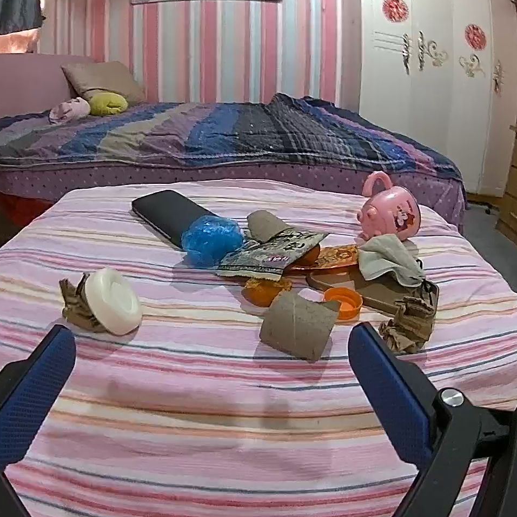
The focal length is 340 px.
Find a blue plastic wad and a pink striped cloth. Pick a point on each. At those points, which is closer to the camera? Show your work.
Blue plastic wad: at (211, 239), depth ≈ 35.9 cm
Pink striped cloth: at (210, 431), depth ≈ 19.3 cm
Comparison: 19.3 < 35.9
Answer: pink striped cloth
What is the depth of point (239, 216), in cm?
49.1
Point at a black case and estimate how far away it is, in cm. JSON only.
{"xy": [168, 214], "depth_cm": 47.4}
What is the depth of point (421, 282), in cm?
30.8
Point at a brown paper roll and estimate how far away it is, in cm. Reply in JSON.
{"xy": [297, 327], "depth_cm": 24.4}
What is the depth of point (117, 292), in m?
0.279
